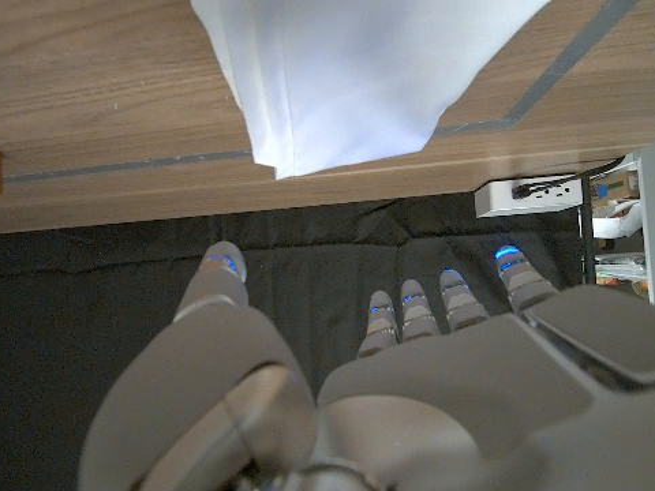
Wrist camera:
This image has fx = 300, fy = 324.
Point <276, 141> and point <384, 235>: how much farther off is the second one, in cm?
by 49.0cm
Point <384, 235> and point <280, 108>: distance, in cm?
Around 52.7cm, point to point.
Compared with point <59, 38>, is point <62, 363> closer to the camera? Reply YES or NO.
NO
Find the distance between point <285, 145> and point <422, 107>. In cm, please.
8.7cm
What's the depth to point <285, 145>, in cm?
I'd estimate 17.3cm.
